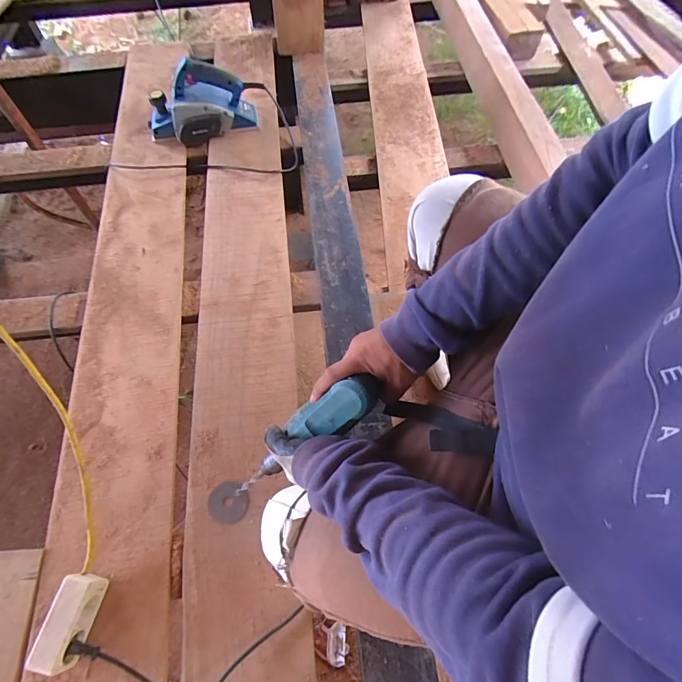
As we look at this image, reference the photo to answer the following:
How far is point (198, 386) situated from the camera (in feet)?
2.307

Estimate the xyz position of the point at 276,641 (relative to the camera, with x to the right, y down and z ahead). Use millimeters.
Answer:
(-87, 409, 507)

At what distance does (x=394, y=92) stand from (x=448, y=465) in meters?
1.378

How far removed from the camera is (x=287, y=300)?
0.806 metres

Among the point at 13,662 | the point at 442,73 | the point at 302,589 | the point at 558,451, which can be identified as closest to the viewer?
the point at 558,451

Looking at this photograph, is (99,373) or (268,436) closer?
(268,436)

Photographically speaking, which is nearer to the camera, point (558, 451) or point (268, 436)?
point (558, 451)

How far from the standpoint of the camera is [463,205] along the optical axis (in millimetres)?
481

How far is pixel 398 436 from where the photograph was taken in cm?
47.8

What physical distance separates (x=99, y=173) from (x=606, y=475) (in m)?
1.347

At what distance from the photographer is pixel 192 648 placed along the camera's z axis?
19.71 inches

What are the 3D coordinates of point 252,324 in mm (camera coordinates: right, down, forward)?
(-172, -30, 764)

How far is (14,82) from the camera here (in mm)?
1475

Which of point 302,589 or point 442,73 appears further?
point 442,73

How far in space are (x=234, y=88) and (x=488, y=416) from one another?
3.415 feet

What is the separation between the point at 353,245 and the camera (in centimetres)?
88.8

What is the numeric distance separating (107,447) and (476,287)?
635 mm

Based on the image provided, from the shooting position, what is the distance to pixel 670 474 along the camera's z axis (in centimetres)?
16.3

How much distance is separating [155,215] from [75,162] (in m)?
0.383

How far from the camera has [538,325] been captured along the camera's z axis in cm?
29.5

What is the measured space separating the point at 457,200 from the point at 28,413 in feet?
6.760

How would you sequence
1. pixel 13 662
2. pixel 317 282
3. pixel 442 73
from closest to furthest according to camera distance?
pixel 13 662 < pixel 317 282 < pixel 442 73

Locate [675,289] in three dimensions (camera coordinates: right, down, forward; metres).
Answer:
(0.169, -0.025, 0.211)
